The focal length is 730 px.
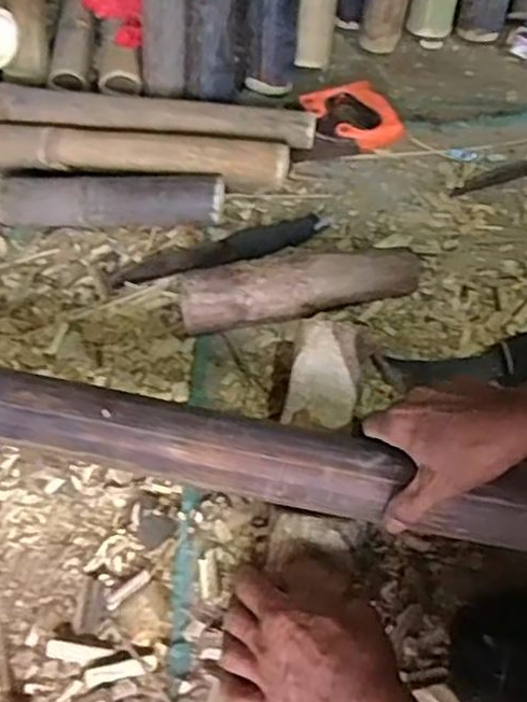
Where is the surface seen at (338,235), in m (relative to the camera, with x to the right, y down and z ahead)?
(0.090, -0.138, 0.854)

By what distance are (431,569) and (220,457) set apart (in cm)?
21.4

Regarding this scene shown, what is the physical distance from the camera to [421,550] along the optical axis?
657 millimetres

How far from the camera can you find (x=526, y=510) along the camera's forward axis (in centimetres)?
56.8

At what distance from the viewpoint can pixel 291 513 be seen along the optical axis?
24.42 inches

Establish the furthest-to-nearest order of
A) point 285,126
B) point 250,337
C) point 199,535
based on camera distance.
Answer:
point 285,126 > point 250,337 > point 199,535

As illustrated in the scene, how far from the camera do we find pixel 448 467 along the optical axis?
1.742ft

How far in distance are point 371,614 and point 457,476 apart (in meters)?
0.117

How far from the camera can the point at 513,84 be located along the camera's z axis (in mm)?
973

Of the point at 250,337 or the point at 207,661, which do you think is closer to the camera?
the point at 207,661

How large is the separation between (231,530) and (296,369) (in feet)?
0.517

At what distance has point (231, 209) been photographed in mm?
888

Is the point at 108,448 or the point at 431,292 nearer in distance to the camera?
the point at 108,448

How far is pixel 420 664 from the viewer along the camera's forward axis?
59.9cm

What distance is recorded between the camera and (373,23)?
999 millimetres

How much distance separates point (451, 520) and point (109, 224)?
511mm

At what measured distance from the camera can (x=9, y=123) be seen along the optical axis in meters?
0.910

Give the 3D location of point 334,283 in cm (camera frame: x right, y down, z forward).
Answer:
(7.4, -7.1, 75.1)

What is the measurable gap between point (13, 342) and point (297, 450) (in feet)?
1.210

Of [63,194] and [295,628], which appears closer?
[295,628]

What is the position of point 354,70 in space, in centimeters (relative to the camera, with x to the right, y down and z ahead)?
(13.1, -40.5, 102.0)

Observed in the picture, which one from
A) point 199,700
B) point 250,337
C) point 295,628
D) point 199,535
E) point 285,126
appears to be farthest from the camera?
point 285,126

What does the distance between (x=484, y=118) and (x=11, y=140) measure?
0.608m
